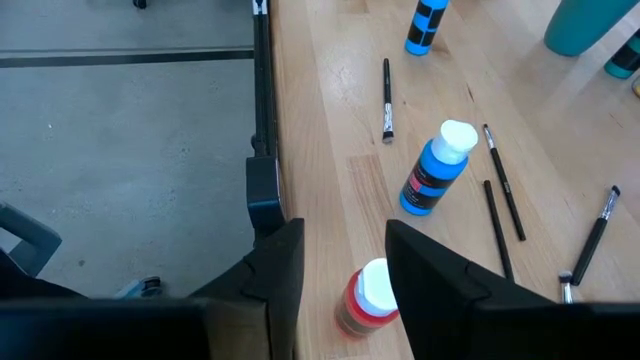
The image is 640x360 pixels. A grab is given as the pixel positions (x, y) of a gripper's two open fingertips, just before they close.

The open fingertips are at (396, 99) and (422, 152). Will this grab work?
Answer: No

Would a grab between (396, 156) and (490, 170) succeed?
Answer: Yes

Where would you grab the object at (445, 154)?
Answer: [[410, 143], [476, 179]]

